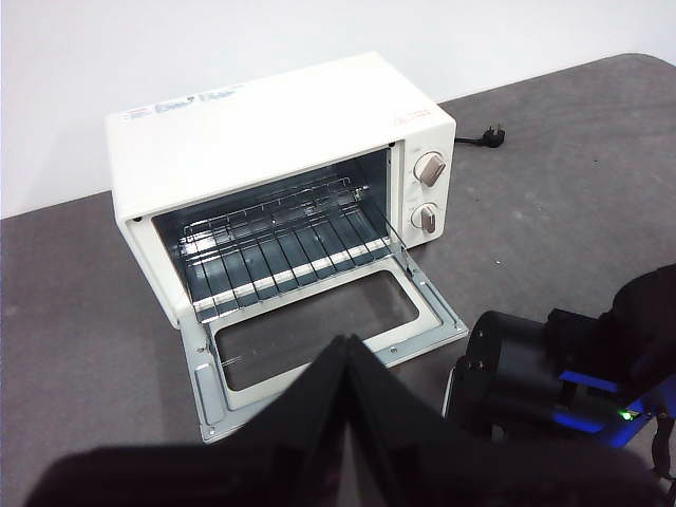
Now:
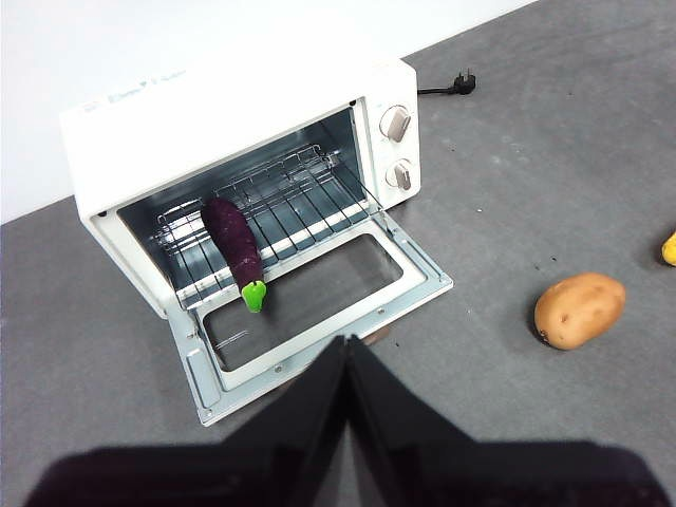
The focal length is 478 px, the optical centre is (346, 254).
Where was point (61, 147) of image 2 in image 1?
[97, 146]
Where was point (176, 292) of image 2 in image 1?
[193, 303]
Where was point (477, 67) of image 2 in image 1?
[507, 123]
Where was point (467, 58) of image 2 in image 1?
[498, 113]
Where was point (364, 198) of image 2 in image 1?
[387, 234]
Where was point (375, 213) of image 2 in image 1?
[397, 252]
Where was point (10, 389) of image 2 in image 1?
[11, 378]
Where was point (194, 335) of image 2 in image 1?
[205, 349]
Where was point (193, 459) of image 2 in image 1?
on the gripper
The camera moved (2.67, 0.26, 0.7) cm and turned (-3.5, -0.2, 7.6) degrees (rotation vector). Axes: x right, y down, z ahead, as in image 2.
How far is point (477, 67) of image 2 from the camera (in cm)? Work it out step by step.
In image 1: (507, 123)
Lens distortion: small
Corrected for the turn = (507, 123) rotated by (3.5, 0.2, -7.6) degrees = (491, 70)
Shift in x = 491 - 477 = 14 px
Pixels from centre = 491 - 346 = 145 px
Depth = (focal length × move right - pixels from centre × move ahead) / shift = (478 × 2.67 - 145 × 0.7) / 14 = (1276.26 - 101.5) / 14 = 1174.76 / 14 = 83.9 cm
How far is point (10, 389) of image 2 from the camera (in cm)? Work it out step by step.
In image 1: (11, 378)
Lens distortion: small
Corrected for the turn = (11, 378) rotated by (3.5, 0.2, -7.6) degrees = (36, 389)
Shift in x = 36 - 10 = 26 px
Pixels from centre = 36 - 346 = -310 px
Depth = (focal length × move right - pixels from centre × move ahead) / shift = (478 × 2.67 - (-310) × 0.7) / 26 = (1276.26 - (-217)) / 26 = 1493.26 / 26 = 57.4 cm
